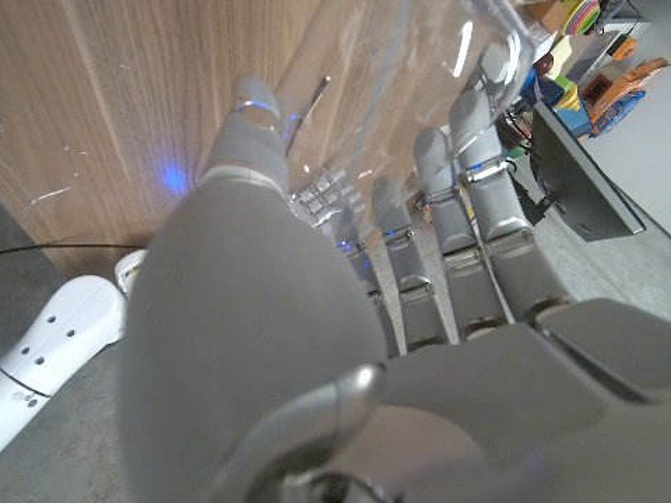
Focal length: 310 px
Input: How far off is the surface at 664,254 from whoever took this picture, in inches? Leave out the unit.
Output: 64
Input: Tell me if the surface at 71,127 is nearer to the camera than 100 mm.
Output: Nope.
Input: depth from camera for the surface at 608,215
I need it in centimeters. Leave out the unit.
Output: 75
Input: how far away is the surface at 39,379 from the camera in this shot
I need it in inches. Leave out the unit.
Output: 12
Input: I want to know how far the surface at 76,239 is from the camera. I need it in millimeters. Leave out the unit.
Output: 386
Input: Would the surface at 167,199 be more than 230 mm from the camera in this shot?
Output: Yep.
